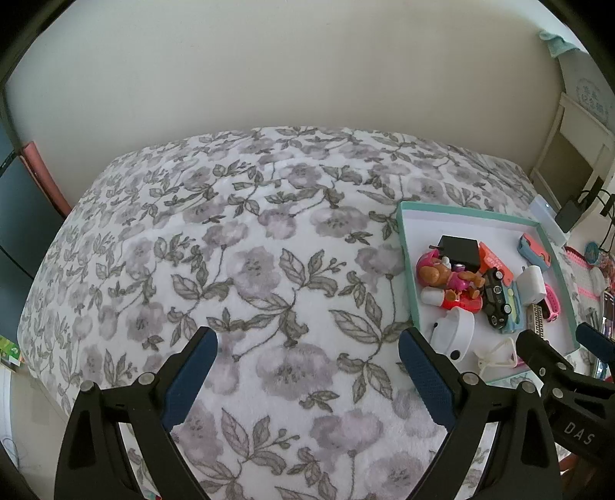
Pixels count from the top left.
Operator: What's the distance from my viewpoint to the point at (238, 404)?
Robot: 19.9 centimetres
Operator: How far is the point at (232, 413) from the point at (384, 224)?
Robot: 29.3 centimetres
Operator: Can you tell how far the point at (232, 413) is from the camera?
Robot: 19.4 centimetres
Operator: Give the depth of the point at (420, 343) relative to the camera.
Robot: 9.3 centimetres
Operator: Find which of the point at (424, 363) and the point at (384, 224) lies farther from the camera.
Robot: the point at (384, 224)
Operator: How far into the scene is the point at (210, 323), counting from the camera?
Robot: 24.8 centimetres
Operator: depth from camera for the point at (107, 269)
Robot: 30.3 centimetres
